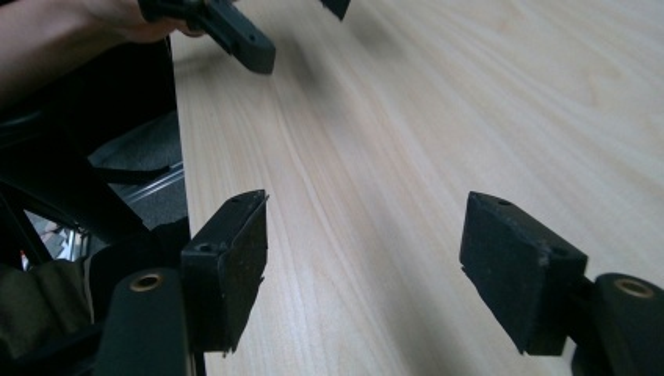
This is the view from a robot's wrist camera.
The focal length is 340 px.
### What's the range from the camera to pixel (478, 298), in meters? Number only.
0.146

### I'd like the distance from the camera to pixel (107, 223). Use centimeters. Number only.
44.7

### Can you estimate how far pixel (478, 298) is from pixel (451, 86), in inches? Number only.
5.1

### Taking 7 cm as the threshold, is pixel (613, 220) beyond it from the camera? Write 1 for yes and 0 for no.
1

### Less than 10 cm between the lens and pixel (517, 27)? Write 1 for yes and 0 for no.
0

